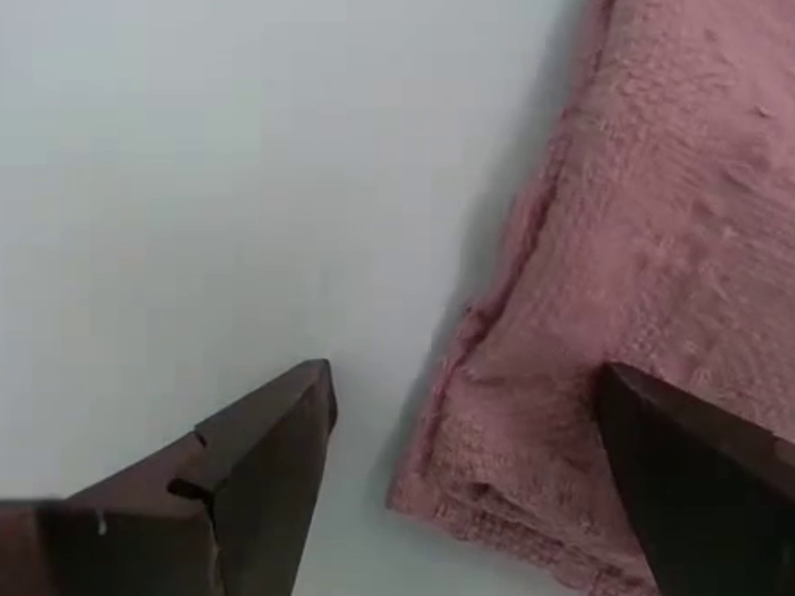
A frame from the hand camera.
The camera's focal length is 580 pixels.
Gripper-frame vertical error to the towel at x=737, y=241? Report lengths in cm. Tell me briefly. Shift 2.5 centimeters up.
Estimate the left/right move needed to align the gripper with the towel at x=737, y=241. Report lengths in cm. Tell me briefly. Estimate: 5.2 centimeters to the right.
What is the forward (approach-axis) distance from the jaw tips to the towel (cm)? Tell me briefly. 1.1 centimeters in the pointing direction.
